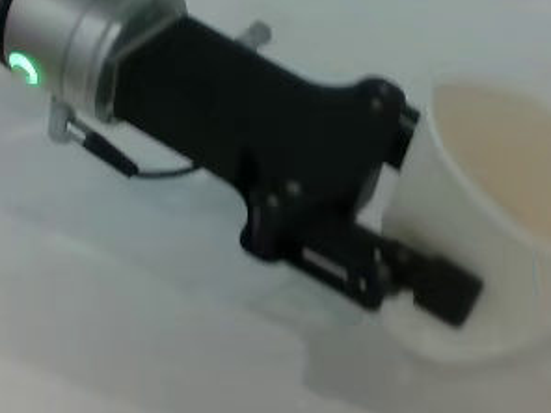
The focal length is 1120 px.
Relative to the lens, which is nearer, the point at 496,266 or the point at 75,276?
the point at 496,266

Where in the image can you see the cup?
[546, 213]

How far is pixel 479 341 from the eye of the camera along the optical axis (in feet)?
1.288

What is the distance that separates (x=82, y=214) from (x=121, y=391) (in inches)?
4.32

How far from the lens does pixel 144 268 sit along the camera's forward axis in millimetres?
489

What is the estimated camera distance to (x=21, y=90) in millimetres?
598

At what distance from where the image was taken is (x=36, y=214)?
0.519 m

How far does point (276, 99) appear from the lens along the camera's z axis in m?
0.366

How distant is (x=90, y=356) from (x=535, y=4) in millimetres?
357

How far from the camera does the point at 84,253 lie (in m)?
0.498

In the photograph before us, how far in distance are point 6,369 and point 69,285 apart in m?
0.049

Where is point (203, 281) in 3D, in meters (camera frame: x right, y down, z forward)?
(-0.030, 0.032, 0.482)

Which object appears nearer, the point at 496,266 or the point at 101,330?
the point at 496,266

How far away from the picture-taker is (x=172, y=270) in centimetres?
48.8

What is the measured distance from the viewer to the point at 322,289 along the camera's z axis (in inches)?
18.75

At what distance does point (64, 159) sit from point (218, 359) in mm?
156

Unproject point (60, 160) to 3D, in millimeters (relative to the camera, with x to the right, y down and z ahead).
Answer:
(-104, -22, 550)

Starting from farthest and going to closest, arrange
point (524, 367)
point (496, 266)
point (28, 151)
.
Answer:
1. point (28, 151)
2. point (524, 367)
3. point (496, 266)
